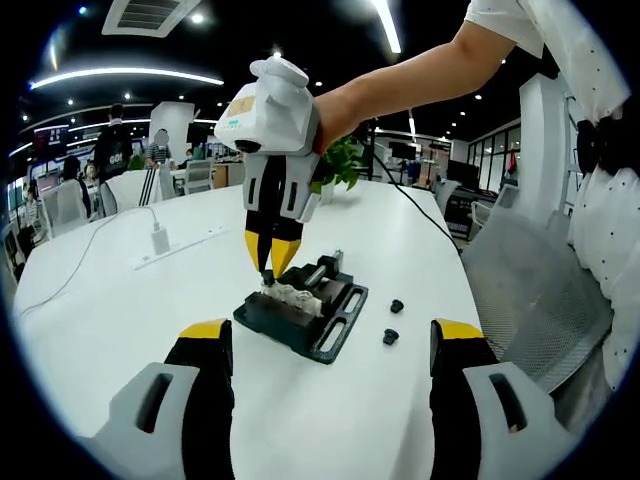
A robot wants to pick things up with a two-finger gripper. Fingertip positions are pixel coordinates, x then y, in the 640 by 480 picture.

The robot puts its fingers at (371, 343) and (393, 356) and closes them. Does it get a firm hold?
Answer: No

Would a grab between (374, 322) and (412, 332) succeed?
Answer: No

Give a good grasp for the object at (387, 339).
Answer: [[370, 332], [409, 344]]

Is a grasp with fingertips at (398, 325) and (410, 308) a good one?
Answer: No

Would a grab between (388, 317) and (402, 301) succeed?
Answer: Yes

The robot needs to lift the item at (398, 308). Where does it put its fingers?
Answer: [[384, 306], [407, 311]]

